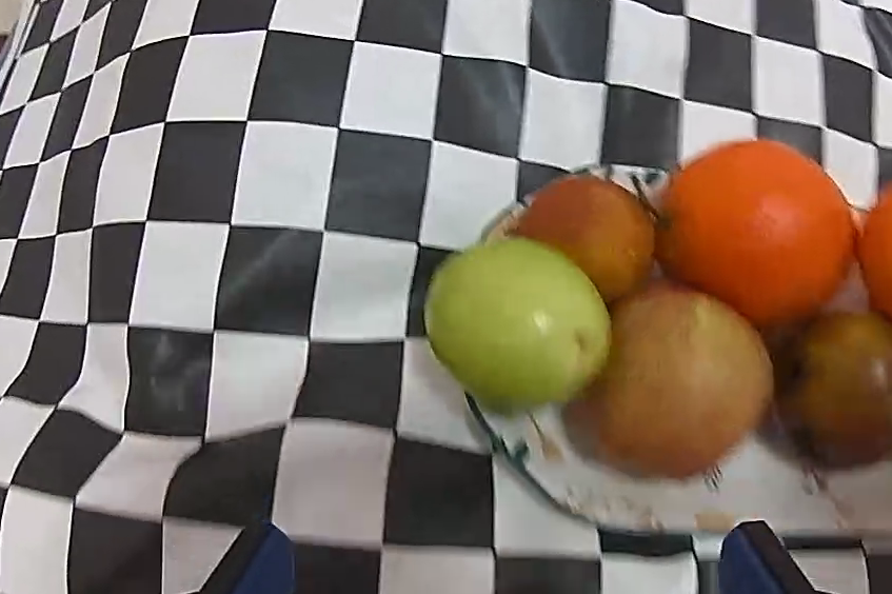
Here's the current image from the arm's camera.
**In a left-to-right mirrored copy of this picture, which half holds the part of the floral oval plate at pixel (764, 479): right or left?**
left

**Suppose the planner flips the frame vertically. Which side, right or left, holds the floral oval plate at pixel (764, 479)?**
right

